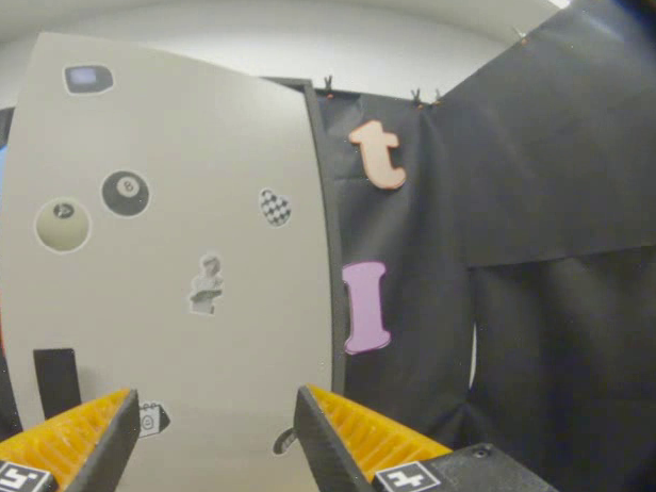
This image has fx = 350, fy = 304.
Point [421, 89] or point [386, 275]: which one is farther away from the camera? Point [421, 89].
In this picture, how far from the camera is point [367, 182] (inches)? 45.5 inches.
Is point [3, 408] nearer to the point the photo was taken from than point [444, 255]? (Y/N) Y.
Could you estimate how far point [397, 377] is from the camera (inches)? 43.5 inches.
distance camera point [398, 320]
(in inches) 44.2 inches.
